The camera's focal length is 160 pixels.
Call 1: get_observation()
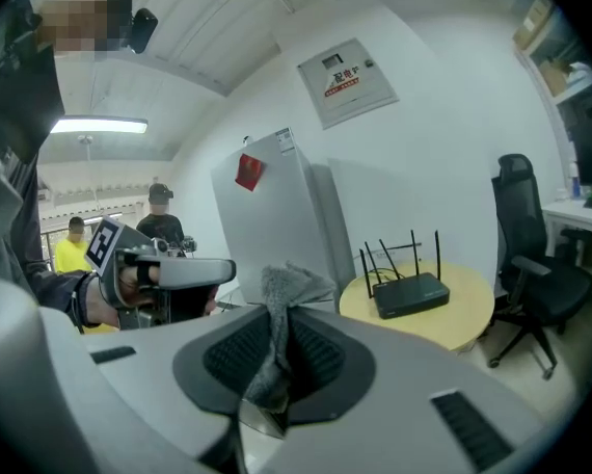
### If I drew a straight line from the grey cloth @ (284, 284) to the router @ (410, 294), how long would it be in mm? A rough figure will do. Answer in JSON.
{"answer_mm": 577}

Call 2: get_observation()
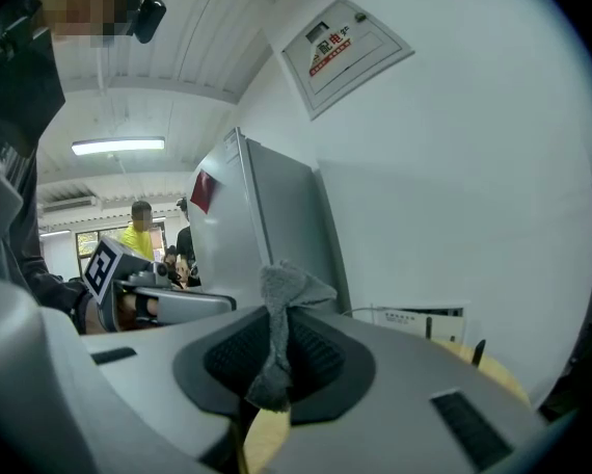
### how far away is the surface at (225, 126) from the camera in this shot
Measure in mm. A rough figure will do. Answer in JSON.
{"answer_mm": 1624}

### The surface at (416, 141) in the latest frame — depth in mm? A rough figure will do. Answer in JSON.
{"answer_mm": 353}

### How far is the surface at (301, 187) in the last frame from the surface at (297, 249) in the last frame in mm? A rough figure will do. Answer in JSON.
{"answer_mm": 306}

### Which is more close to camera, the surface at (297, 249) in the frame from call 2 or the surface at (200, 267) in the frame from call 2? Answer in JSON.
{"answer": "surface at (297, 249) in the frame from call 2"}

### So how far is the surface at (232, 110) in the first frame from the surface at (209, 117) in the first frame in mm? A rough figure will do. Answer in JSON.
{"answer_mm": 463}

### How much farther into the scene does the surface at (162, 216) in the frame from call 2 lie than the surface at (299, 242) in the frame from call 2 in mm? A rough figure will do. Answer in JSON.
{"answer_mm": 3558}

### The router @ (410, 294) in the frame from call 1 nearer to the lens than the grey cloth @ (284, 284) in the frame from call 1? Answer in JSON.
{"answer": false}

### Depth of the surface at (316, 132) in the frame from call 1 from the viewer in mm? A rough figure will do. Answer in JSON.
{"answer_mm": 1019}

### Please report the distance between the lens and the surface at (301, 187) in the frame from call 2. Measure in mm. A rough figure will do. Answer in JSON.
{"answer_mm": 719}

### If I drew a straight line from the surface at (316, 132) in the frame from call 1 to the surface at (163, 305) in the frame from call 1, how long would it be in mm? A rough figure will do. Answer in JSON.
{"answer_mm": 1261}

